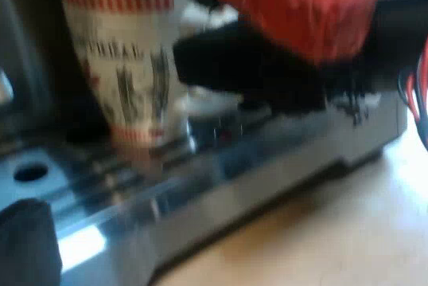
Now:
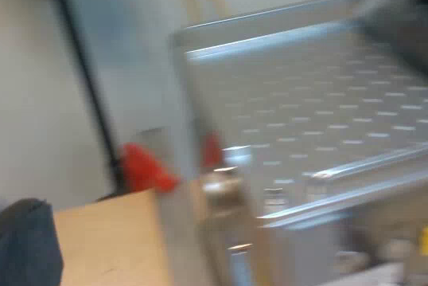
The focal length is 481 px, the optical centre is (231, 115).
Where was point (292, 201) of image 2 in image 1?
out of view
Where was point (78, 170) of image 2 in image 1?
out of view
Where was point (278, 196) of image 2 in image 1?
out of view
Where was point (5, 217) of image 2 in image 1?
on the gripper
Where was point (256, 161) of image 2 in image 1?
out of view
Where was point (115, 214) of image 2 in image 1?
out of view
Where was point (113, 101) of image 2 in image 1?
out of view
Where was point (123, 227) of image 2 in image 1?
out of view
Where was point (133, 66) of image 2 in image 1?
out of view
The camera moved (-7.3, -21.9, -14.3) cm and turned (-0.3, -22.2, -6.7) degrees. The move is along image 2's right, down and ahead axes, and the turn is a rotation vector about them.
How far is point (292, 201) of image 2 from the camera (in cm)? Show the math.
In image 1: out of view, so can't triangulate
Depth by eye ≈ 25.7 cm
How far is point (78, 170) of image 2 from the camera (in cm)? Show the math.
In image 1: out of view, so can't triangulate
Depth by eye ≈ 115.5 cm
